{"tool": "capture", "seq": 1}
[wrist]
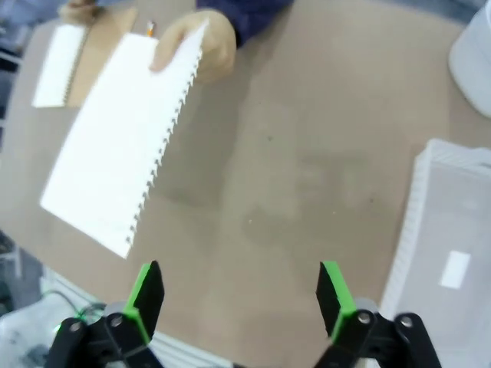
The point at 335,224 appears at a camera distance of 34.3 centimeters.
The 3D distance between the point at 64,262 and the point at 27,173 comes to 23.9 centimeters.
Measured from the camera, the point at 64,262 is 49.0 centimeters away.
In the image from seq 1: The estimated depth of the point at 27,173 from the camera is 52.4 centimeters.
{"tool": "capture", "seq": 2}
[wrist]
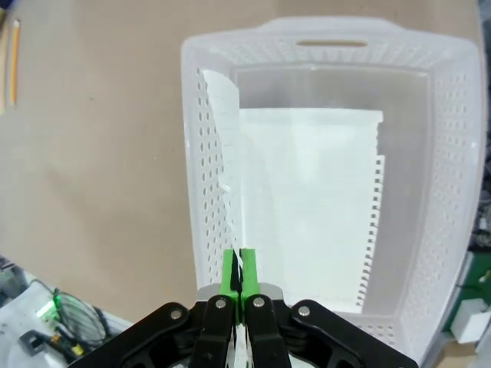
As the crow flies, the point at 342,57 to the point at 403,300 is 25.1 centimeters.
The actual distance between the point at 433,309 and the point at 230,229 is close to 20.6 centimeters.
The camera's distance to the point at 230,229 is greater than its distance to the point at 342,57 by 7.9 centimeters.
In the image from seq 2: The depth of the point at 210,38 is 17.5 centimeters.
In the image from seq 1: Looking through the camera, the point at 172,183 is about 40.7 centimeters away.
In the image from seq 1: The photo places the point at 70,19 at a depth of 40.3 centimeters.
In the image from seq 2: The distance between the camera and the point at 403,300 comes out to 25.4 centimeters.
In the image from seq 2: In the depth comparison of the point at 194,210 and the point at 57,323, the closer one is the point at 194,210.
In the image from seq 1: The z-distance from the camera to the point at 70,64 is 47.3 centimeters.
